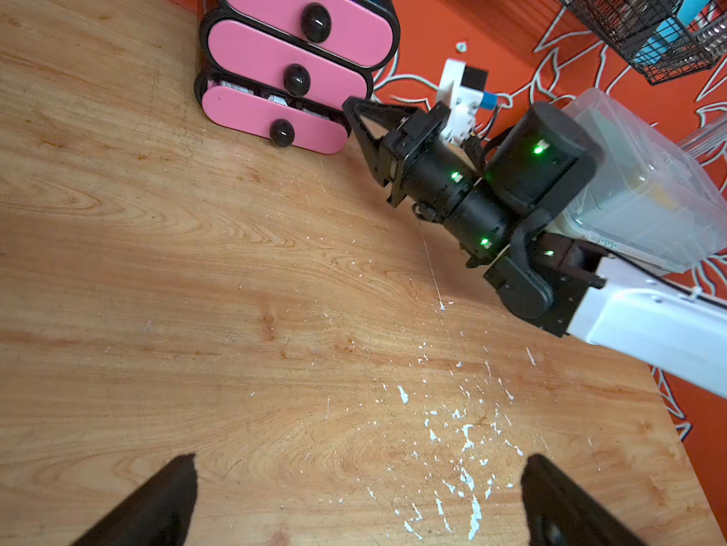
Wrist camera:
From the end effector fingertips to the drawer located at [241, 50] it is 384 millimeters.
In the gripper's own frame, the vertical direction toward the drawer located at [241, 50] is up.
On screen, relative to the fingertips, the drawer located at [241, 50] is higher.
